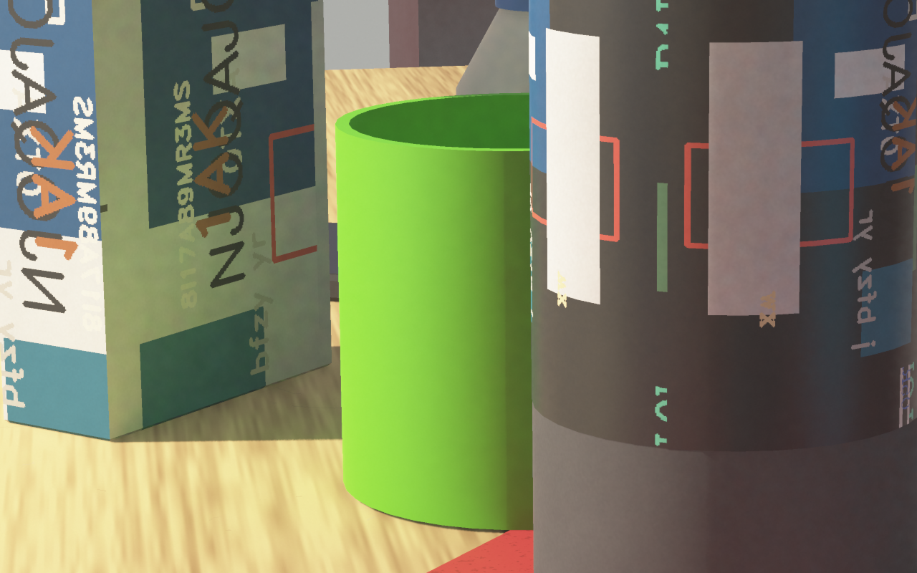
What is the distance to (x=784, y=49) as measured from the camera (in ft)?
1.612

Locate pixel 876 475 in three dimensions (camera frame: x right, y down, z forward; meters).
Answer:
(0.078, 0.035, 0.518)

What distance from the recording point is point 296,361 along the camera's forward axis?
2.390 ft

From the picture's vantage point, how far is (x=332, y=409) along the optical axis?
0.698 meters

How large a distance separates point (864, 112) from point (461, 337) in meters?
0.122

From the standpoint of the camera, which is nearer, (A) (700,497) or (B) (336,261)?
(A) (700,497)

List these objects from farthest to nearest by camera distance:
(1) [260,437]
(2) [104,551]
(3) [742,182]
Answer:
(1) [260,437] > (2) [104,551] > (3) [742,182]

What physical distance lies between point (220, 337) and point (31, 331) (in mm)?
49

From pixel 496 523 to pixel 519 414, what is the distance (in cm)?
2.5

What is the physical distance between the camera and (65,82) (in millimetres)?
657

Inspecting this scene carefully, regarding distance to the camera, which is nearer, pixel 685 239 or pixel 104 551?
pixel 685 239

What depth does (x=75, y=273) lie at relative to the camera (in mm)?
666

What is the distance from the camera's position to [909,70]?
0.507 metres

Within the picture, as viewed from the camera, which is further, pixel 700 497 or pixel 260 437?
pixel 260 437

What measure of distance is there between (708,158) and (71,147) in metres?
0.213

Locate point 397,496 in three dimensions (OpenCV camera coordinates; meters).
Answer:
(-0.013, 0.045, 0.605)

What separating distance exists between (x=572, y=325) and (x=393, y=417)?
3.67 inches

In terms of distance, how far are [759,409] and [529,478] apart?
0.320 ft

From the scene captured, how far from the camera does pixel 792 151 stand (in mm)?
496

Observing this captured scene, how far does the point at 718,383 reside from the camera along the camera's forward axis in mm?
504

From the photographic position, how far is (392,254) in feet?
1.947

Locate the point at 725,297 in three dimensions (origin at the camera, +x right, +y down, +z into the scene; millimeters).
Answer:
(48, 2, 501)

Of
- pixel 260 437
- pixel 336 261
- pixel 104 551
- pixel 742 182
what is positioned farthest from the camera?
pixel 336 261
